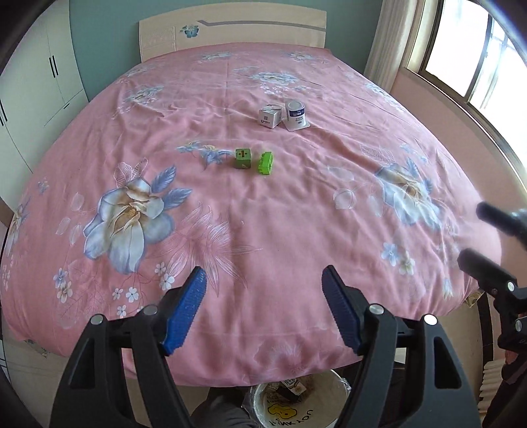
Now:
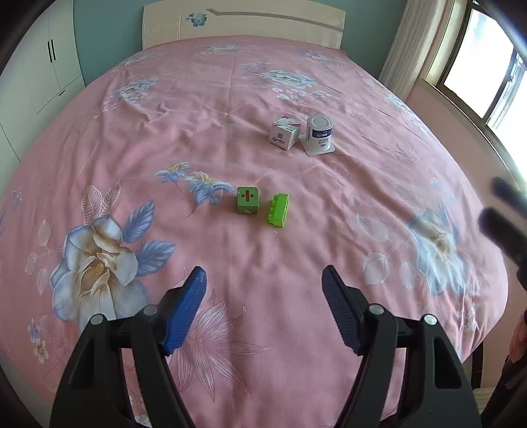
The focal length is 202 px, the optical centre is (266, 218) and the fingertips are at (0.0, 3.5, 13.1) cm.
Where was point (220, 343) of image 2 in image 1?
[224, 248]
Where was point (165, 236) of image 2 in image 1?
[184, 185]
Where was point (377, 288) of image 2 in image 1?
[346, 211]
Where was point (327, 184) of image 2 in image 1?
[303, 147]
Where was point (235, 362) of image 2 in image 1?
[235, 261]
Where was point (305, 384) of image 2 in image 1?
[293, 277]
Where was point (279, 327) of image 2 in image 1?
[269, 232]
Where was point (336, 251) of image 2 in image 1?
[310, 187]
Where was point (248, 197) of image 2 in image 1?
[243, 154]
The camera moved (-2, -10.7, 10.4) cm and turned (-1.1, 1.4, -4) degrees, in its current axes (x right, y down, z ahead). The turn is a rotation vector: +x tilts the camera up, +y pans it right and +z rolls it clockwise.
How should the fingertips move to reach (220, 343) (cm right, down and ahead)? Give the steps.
In image 1: (224, 248)
Lens distortion: too large to triangulate
Estimated depth ≈ 19.1 cm
Right of the camera ≈ -5.1 cm
Down from the camera ≈ 14.0 cm
Offset = (right, down, depth) − fingertips = (-5.1, 14.0, 19.1) − (0.0, 3.5, 13.1) = (-5.1, 10.5, 6.0) cm
Between the fingers? no
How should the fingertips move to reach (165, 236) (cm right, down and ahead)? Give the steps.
In image 1: (184, 185)
Lens distortion: too large to triangulate
Estimated depth ≈ 25.2 cm
Right of the camera ≈ -13.8 cm
Down from the camera ≈ 2.5 cm
Offset = (right, down, depth) − fingertips = (-13.8, 2.5, 25.2) − (0.0, 3.5, 13.1) = (-13.8, -1.0, 12.1) cm
Between the fingers? no
